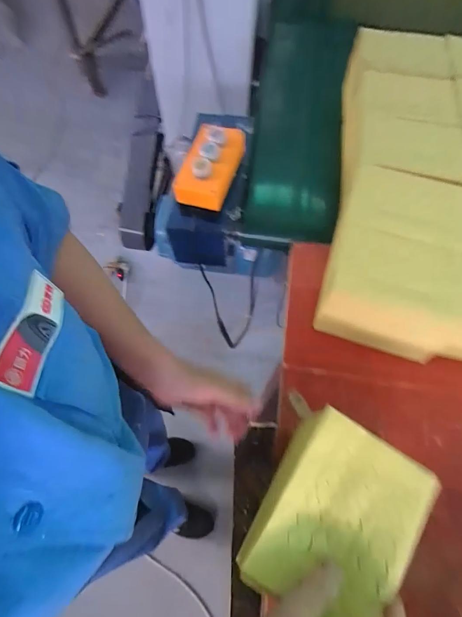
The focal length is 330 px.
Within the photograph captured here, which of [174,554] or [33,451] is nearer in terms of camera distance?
[33,451]

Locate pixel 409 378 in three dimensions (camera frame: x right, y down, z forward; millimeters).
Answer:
(248, 97, 459)

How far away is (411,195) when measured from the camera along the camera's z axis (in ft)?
1.56

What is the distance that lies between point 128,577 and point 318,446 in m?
1.08

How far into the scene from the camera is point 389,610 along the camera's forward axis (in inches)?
10.25

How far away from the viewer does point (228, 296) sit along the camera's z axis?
125.8 cm

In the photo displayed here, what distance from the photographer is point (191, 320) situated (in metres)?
1.41

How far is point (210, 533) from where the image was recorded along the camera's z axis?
108.3 cm

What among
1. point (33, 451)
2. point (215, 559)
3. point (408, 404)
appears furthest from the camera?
point (215, 559)

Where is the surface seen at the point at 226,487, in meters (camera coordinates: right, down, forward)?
(-0.017, 0.616, 1.125)

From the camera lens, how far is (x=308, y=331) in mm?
513

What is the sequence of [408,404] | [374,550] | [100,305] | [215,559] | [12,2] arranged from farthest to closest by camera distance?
[12,2], [215,559], [408,404], [100,305], [374,550]

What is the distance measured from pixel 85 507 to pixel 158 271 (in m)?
1.18

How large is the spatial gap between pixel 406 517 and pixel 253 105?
1163 millimetres

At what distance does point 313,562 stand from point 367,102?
71.0 centimetres

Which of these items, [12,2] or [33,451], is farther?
[12,2]

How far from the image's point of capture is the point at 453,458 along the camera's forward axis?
0.41 meters

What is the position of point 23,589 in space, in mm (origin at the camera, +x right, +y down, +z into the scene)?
(-113, 152, 176)

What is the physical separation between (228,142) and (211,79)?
2.144 feet

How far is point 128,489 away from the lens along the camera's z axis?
236 mm

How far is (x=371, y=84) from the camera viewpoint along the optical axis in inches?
24.07

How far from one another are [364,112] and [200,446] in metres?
1.08

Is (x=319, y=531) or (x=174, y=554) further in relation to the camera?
(x=174, y=554)
